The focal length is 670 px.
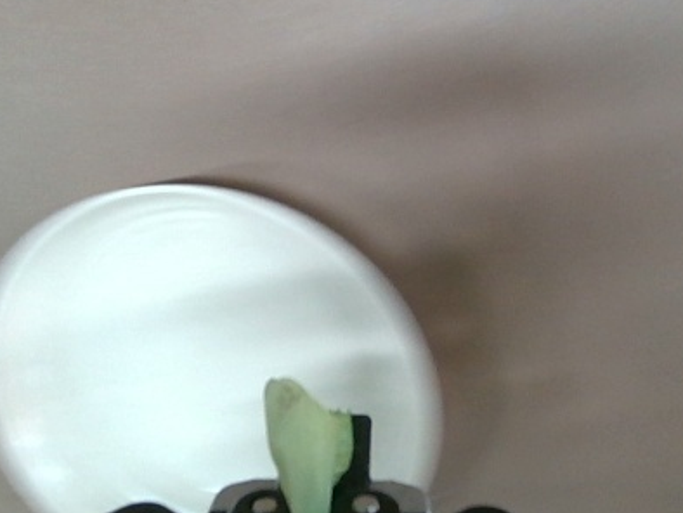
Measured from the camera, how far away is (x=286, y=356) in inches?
11.94

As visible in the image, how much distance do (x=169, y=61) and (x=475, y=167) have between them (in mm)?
132

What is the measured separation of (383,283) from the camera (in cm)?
27.8

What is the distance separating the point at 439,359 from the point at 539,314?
0.05 m

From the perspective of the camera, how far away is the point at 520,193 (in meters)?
0.27

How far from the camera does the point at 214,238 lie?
286 millimetres

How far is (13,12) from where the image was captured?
0.28 meters

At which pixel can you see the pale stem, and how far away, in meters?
(302, 453), 0.139 meters

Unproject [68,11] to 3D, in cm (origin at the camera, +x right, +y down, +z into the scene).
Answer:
(-11.2, -10.1, 27.5)

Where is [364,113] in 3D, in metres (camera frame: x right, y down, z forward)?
(0.010, -0.058, 0.266)

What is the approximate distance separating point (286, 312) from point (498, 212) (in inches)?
3.95

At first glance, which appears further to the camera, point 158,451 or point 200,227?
point 158,451

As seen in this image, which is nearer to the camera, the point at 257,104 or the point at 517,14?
the point at 517,14

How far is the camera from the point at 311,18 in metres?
0.26

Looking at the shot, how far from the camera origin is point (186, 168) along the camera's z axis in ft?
0.95

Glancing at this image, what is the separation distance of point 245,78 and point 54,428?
7.40 inches

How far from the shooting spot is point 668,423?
286mm

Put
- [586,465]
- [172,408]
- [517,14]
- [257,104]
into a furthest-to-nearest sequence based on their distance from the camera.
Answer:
[172,408]
[586,465]
[257,104]
[517,14]
